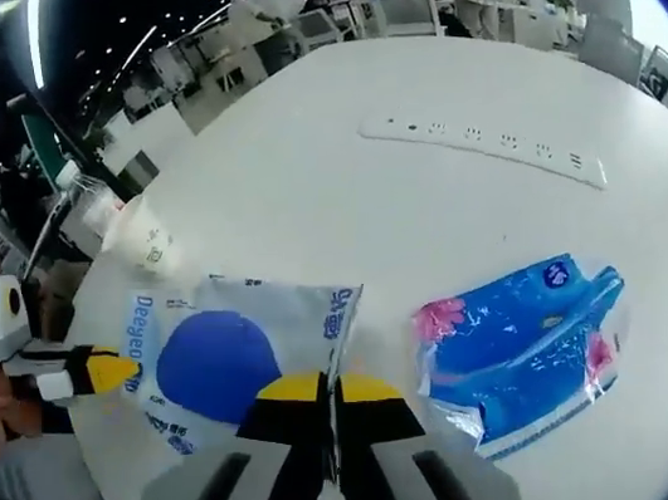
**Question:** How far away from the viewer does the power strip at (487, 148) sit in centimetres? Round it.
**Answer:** 23 centimetres

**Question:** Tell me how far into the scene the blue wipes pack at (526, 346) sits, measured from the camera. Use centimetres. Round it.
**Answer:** 11 centimetres

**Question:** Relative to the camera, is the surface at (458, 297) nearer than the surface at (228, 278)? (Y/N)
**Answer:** Y

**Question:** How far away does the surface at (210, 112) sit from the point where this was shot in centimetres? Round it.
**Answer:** 342 centimetres

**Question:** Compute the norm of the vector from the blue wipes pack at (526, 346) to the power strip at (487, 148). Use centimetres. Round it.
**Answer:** 20 centimetres

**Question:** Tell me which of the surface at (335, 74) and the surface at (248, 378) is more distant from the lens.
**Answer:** The surface at (335, 74)

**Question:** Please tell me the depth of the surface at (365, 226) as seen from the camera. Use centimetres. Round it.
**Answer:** 22 centimetres

